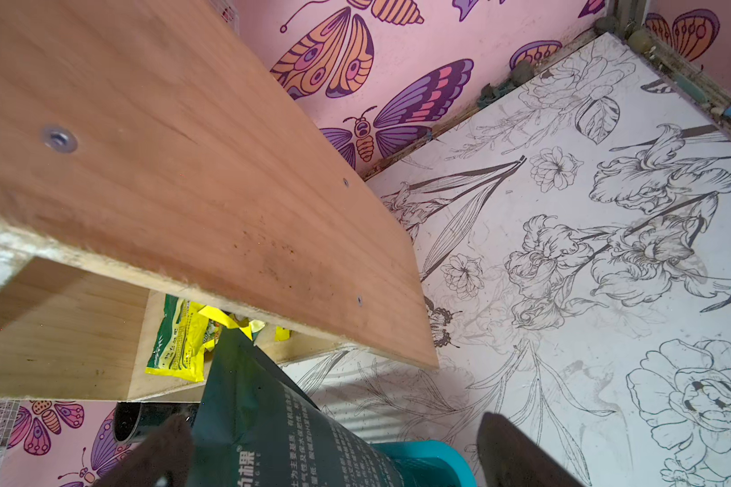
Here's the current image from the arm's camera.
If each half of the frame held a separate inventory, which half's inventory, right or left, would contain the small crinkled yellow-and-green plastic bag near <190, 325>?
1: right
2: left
2
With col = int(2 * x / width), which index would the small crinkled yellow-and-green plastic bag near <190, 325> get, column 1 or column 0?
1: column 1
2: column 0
2
